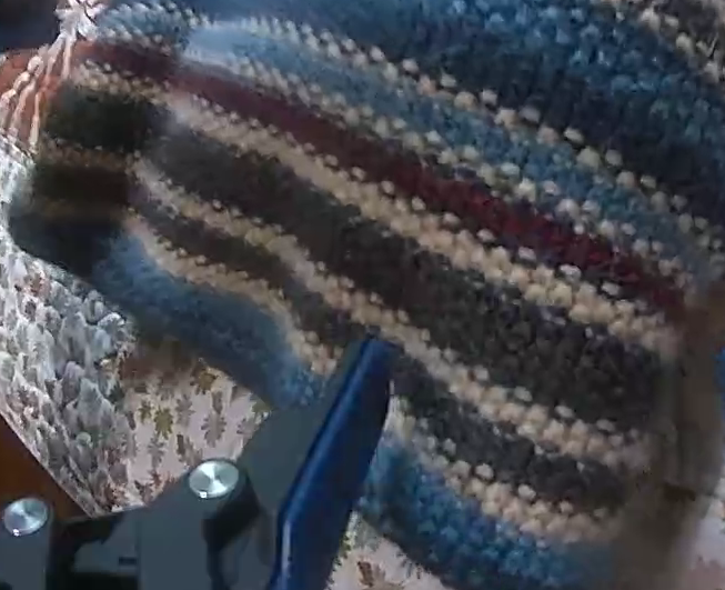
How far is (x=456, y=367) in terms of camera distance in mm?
134

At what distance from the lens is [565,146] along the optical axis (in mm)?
123

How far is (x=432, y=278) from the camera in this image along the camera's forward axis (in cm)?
13.5

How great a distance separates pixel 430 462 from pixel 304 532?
5.6 cm

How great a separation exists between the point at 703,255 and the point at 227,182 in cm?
11.7

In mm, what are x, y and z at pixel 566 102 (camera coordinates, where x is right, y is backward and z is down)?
(38, -122, -37)

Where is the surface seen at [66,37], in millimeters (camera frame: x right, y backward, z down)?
(-198, -384, -148)

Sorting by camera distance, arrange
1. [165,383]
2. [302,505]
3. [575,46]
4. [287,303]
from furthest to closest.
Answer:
1. [165,383]
2. [287,303]
3. [575,46]
4. [302,505]

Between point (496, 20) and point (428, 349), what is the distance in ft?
0.220

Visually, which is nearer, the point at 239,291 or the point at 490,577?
the point at 490,577

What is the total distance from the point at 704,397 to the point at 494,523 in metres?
0.082

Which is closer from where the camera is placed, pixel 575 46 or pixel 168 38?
pixel 575 46

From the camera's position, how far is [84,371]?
0.325m

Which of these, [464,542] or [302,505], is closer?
[302,505]

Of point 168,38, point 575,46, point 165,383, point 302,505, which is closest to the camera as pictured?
point 302,505

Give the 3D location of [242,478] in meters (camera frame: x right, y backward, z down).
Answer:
(-0.017, -0.087, 0.024)

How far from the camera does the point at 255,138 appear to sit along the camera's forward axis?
0.526 feet

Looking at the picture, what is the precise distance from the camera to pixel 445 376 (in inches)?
5.32

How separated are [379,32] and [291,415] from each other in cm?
8.0

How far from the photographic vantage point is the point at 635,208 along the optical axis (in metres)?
0.122

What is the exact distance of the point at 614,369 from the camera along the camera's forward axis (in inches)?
4.87

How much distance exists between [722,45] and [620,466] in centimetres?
9.0

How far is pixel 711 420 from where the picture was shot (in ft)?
0.556
